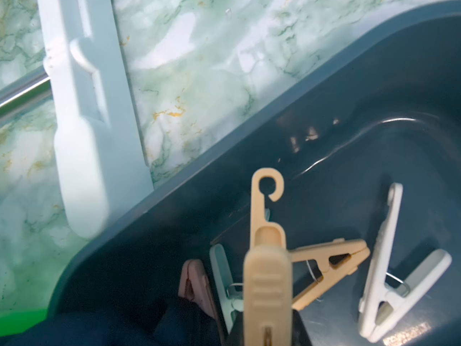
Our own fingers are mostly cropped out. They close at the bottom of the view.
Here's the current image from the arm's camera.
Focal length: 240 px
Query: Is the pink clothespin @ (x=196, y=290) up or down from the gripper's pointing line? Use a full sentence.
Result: To aim directly at the pink clothespin @ (x=196, y=290), the end effector must shift, in its own frame, down.
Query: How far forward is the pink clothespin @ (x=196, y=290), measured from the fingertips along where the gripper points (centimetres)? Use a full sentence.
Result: Measured along the approach axis, the fingertips are short of the pink clothespin @ (x=196, y=290) by 4.0 cm.
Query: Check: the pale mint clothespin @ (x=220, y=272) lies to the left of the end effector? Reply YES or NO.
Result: YES
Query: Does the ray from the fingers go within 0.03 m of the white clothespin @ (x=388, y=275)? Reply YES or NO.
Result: NO
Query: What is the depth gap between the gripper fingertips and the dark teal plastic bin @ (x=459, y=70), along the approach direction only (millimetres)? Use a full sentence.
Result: The approach-axis offset between the TCP and the dark teal plastic bin @ (x=459, y=70) is 54 mm.
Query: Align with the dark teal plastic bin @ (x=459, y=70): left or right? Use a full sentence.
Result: The lateral correction needed for the dark teal plastic bin @ (x=459, y=70) is to the right.
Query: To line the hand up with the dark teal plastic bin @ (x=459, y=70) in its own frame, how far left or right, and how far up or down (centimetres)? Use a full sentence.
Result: In the gripper's frame, pointing the fingers straight at the dark teal plastic bin @ (x=459, y=70) calls for a shift of 8.8 cm to the right and 8.4 cm up.
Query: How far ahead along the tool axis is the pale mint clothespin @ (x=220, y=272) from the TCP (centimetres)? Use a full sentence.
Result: The approach depth from the fingertips to the pale mint clothespin @ (x=220, y=272) is about 4.6 cm.
